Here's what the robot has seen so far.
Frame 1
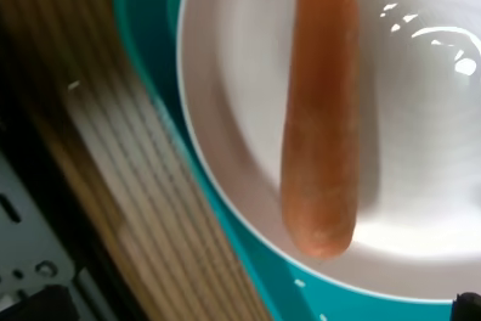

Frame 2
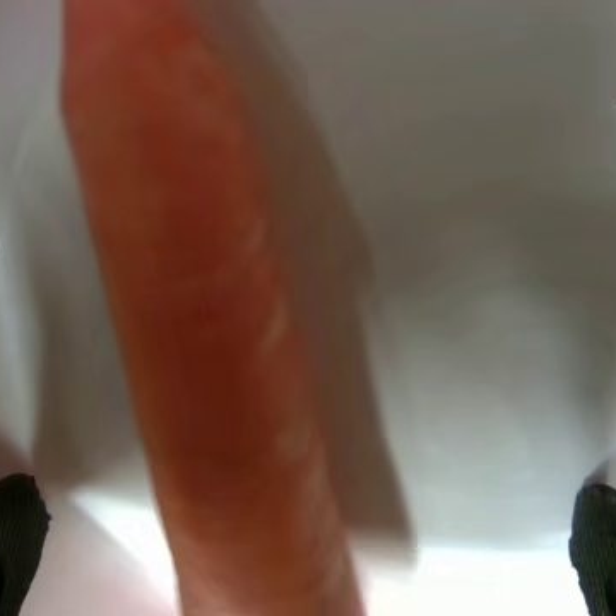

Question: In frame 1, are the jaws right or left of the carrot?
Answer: left

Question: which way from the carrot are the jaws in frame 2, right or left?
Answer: right

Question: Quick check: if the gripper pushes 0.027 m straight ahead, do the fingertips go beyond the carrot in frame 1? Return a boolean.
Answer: false

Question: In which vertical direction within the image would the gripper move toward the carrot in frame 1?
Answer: up

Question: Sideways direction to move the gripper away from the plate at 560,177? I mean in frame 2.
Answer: left

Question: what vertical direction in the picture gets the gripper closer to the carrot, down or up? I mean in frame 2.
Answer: up

